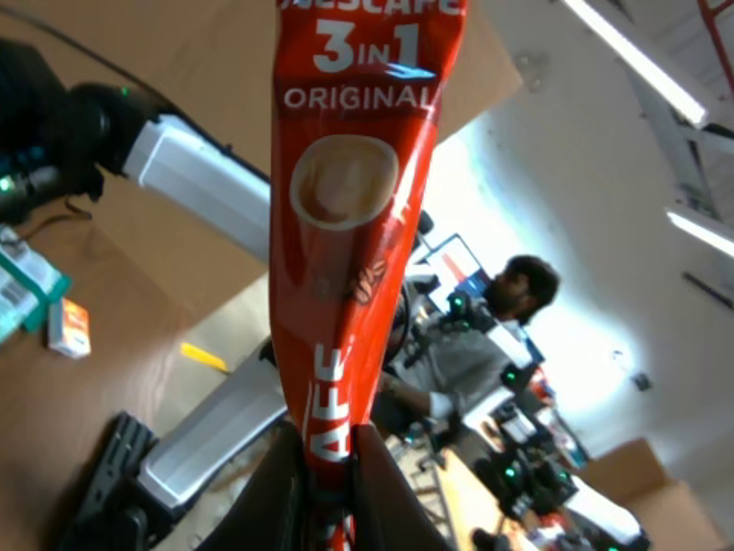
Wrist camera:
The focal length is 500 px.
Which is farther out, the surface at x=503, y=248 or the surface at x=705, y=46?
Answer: surface at x=503, y=248
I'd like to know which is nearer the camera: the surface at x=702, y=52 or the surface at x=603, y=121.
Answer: surface at x=702, y=52
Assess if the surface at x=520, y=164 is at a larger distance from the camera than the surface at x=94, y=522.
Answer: yes
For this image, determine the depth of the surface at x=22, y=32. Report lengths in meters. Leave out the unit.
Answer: 0.74
